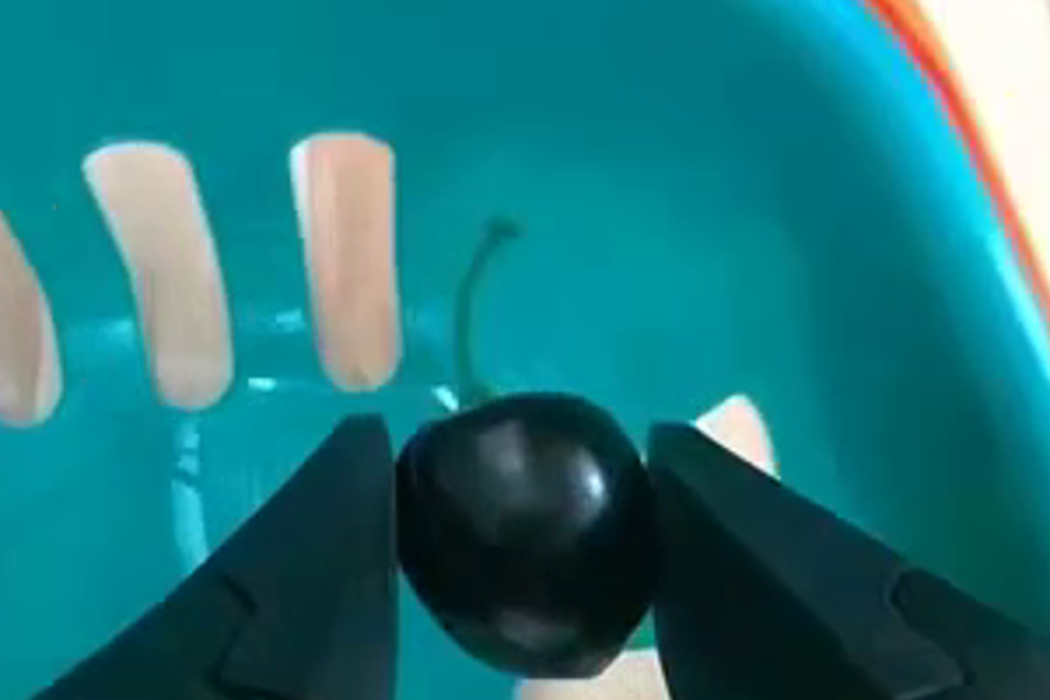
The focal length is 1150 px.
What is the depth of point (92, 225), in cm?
16.2
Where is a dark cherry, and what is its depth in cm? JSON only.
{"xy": [519, 523], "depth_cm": 9.6}
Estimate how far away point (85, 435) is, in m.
0.179
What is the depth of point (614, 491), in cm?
9.8
